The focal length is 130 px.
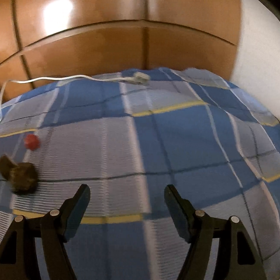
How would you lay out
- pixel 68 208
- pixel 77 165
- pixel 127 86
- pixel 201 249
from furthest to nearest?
pixel 127 86
pixel 77 165
pixel 68 208
pixel 201 249

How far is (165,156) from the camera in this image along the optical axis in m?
0.163

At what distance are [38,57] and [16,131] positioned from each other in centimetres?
26.2

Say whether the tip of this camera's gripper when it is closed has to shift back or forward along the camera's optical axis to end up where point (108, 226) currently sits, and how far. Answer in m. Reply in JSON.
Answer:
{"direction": "back", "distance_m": 0.022}

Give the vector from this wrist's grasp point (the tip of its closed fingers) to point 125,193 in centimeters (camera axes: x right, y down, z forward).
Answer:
(-0.2, 0.9, 0.3)

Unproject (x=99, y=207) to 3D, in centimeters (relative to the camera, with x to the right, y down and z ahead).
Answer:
(-4.0, 6.8, 11.6)

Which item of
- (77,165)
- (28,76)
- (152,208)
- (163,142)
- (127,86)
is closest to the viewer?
(152,208)

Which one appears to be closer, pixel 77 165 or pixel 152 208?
pixel 152 208

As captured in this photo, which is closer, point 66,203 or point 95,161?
point 66,203

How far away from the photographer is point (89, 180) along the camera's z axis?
0.137m

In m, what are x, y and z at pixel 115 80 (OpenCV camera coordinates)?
(-0.057, -0.146, 0.295)

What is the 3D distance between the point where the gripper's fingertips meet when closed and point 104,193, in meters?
0.027

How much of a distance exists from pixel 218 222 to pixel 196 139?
0.456ft

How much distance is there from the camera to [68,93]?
0.263 m

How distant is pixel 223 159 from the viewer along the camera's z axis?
0.533ft

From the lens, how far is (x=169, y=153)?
0.166 meters

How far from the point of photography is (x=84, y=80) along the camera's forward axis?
0.911 feet

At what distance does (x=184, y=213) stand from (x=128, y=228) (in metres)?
0.062

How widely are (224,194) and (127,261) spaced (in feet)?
0.426

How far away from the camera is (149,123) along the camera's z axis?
0.203 meters

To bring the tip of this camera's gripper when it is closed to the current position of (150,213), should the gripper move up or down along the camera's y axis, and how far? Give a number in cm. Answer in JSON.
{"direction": "down", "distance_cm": 2.5}

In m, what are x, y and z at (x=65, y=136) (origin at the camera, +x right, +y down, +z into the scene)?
(-0.114, -0.008, 0.182)

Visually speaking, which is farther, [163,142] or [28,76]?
[28,76]

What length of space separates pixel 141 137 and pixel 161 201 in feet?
0.297

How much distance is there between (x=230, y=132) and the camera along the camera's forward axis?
0.184m

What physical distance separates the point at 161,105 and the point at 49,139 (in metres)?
0.195

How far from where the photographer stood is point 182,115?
20.5 centimetres
